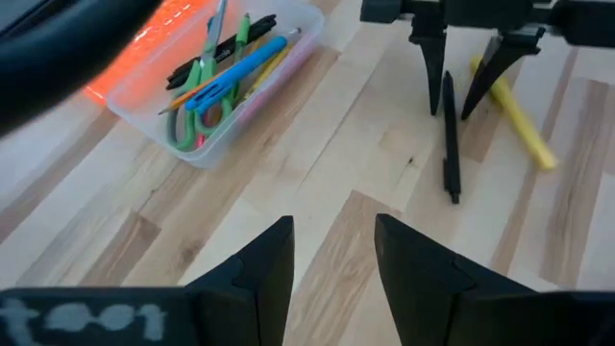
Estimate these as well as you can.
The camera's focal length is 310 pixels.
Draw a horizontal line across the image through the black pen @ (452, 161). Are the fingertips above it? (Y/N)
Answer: N.
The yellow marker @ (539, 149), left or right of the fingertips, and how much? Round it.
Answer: Right by 0.19 metres.
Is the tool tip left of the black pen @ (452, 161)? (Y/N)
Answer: Y.
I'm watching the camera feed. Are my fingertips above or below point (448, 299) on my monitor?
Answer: Above.
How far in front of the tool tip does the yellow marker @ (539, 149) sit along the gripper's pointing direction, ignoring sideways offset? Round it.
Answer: 0.16 metres.
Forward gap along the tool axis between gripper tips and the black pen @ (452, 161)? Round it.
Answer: 0.16 metres.
